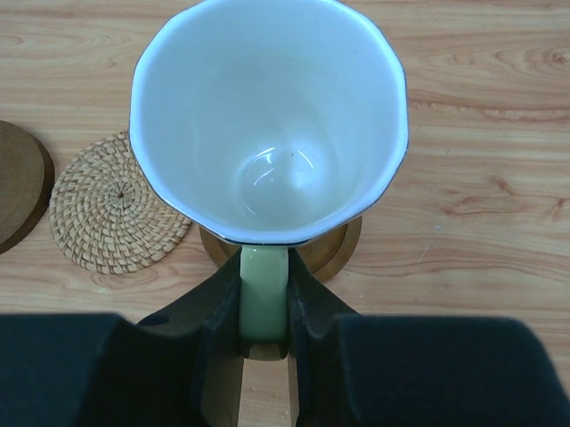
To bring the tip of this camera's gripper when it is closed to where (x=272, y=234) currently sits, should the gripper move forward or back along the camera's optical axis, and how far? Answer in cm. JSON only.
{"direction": "back", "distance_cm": 5.6}

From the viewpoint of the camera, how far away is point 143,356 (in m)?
0.04

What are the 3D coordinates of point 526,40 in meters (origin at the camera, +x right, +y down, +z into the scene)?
(0.199, -0.139, 0.279)

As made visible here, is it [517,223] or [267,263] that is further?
[517,223]

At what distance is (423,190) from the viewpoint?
245 mm

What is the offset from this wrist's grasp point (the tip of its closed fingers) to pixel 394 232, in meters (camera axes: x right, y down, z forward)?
(0.083, -0.005, 0.088)

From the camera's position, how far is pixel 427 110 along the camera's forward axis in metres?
0.26

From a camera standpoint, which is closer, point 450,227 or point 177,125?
point 177,125

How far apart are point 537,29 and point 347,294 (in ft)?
0.88

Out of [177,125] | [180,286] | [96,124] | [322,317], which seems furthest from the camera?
[96,124]

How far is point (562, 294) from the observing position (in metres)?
0.22

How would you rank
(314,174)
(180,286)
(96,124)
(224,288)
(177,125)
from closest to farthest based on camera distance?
(224,288), (177,125), (314,174), (180,286), (96,124)

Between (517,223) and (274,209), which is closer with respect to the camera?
(274,209)

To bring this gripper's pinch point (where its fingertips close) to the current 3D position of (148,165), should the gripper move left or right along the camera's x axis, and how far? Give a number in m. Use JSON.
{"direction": "left", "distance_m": 0.030}

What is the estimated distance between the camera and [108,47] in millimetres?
292

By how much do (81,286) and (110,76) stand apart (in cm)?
16.9

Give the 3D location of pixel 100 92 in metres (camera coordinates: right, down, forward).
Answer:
(-0.148, -0.097, 0.279)

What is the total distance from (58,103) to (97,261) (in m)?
0.14

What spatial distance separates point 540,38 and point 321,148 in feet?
0.87

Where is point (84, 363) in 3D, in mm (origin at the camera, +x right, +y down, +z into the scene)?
(-18, 14, 30)

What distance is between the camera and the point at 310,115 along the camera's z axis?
0.14 meters

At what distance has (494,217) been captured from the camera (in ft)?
0.78

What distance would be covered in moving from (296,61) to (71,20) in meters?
0.28

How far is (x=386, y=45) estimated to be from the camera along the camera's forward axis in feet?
0.34

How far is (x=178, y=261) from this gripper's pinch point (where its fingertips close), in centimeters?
10.9

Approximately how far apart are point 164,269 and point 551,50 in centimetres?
34.3

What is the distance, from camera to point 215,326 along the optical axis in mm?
68
